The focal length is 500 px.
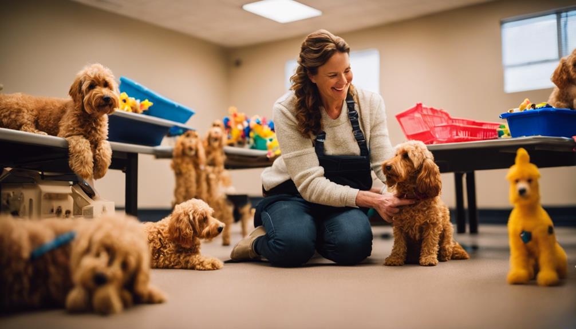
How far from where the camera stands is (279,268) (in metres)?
2.48

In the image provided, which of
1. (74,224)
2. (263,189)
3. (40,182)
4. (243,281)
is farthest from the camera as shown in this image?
(263,189)

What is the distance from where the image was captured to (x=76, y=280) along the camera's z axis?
1.33 metres

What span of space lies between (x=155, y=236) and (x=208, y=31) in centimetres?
614

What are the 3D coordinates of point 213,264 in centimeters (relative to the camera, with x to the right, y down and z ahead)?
(-37, 49, 245)

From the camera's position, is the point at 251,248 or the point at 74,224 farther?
the point at 251,248

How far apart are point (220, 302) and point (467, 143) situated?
1854 mm

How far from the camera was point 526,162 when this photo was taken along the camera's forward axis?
5.68 ft

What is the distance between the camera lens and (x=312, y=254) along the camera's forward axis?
2.54 meters

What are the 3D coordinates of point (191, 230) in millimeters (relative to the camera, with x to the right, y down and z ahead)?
(-472, 322, 2430)

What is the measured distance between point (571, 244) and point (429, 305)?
2770mm

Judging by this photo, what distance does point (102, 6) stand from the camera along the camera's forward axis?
6.86 m

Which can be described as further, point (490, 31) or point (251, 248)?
point (490, 31)

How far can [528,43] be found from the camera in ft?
21.0

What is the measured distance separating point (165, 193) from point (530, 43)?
5636 mm

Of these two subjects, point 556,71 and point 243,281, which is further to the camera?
point 556,71

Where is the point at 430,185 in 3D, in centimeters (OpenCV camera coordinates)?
(67, 10, 234)

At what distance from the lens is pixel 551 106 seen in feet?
9.66

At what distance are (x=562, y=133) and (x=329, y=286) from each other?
67.7 inches

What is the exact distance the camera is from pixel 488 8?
22.1 ft

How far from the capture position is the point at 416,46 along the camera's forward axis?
289 inches

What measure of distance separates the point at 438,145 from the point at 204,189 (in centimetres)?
224

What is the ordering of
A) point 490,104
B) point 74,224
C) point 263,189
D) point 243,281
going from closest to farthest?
point 74,224
point 243,281
point 263,189
point 490,104
